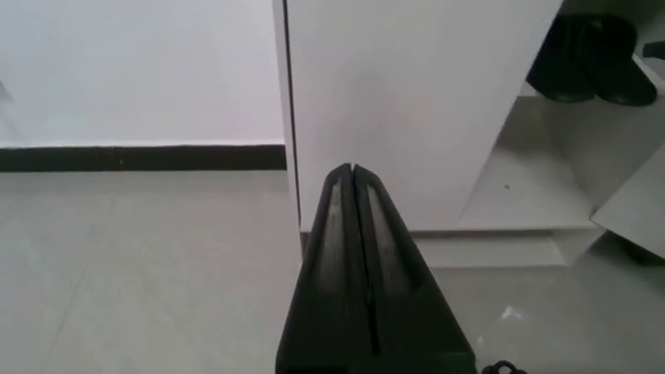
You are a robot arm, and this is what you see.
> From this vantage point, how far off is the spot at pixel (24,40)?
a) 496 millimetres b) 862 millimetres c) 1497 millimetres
a)
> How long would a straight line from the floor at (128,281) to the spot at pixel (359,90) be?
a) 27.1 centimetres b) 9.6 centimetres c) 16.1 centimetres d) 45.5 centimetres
d)
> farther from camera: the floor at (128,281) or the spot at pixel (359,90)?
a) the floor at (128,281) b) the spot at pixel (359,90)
a)
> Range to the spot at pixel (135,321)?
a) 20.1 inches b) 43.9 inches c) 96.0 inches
a)
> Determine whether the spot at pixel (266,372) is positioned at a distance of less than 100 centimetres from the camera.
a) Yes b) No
a)
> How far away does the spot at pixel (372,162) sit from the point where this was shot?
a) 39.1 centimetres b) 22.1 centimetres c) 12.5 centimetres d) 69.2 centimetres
a)
